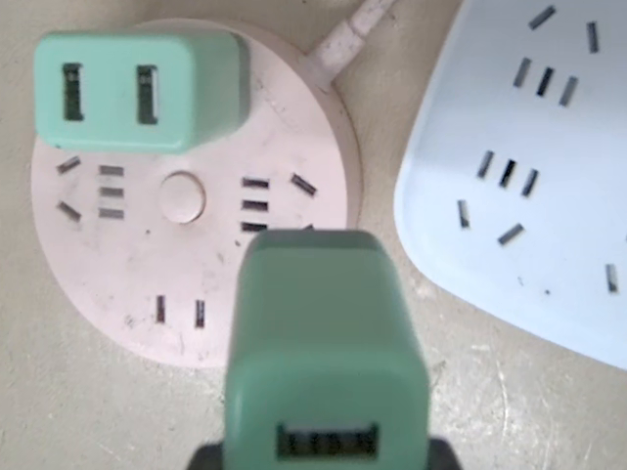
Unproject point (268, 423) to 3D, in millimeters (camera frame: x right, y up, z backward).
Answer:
(-5, -20, -84)

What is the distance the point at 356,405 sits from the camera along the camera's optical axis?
84 millimetres

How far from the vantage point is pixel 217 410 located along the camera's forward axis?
0.817ft

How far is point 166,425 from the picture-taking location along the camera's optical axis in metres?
0.255

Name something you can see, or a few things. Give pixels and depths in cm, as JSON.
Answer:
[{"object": "square white power strip", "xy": [614, 148], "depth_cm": 17.1}, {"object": "mint plug", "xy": [137, 92], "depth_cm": 14.5}, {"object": "green plug", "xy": [321, 431], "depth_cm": 8.6}, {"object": "round pink power strip", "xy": [194, 209], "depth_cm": 19.8}]

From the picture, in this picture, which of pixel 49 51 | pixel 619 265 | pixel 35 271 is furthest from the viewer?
pixel 35 271

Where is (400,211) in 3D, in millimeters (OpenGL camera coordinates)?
(25, 7, -187)

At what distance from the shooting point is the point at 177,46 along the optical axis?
0.142 m

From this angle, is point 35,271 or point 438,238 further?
point 35,271

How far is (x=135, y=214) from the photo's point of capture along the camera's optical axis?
203 mm

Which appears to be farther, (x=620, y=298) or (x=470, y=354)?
(x=470, y=354)

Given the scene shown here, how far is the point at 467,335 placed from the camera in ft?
0.733

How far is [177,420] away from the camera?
25.3cm

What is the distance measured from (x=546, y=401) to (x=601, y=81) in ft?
0.339

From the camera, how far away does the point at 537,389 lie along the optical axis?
0.224m
